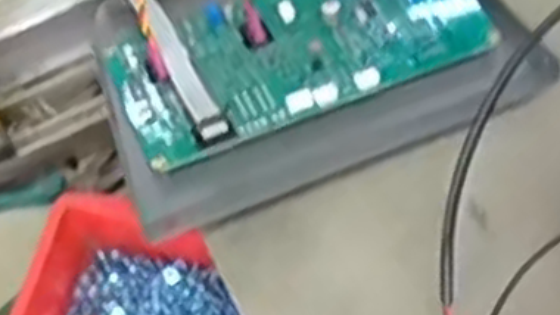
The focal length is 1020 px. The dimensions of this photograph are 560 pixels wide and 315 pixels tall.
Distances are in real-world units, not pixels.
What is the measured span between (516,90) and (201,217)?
0.185m

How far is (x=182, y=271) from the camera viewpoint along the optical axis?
0.604m

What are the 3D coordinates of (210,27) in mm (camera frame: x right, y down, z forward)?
(-38, -71, 562)

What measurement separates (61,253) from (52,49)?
12.9 cm

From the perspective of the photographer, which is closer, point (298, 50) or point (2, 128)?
point (298, 50)

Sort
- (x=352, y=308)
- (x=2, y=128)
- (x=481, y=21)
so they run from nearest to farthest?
(x=352, y=308)
(x=481, y=21)
(x=2, y=128)

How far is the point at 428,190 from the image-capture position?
0.517m

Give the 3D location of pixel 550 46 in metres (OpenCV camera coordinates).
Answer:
(0.147, -0.060, 0.544)

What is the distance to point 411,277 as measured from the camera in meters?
0.506

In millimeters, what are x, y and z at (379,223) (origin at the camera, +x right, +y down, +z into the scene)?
(51, 34, 518)

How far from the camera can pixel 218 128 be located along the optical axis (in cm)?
50.9

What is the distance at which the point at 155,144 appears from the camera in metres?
0.529

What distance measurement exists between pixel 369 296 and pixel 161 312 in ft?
0.479

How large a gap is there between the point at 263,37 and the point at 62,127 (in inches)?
6.01

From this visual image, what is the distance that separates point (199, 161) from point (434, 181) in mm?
120

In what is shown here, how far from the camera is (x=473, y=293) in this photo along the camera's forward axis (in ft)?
1.720

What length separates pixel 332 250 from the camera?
0.517m

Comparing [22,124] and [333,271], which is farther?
[22,124]

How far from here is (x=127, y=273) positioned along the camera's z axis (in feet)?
2.003

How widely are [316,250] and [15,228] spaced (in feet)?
0.713

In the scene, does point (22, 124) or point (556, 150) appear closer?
point (556, 150)

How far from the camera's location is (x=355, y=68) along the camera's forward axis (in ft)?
1.772

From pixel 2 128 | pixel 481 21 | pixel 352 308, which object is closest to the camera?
pixel 352 308
